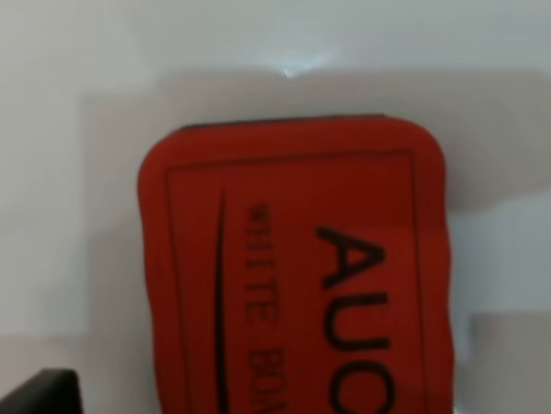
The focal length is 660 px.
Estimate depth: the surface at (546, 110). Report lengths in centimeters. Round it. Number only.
15
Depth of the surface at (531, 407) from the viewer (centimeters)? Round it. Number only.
17
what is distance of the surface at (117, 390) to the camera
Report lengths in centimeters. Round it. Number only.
16
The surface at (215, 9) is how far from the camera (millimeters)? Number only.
146
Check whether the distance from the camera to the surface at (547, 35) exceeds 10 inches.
No
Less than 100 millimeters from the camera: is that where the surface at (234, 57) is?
No
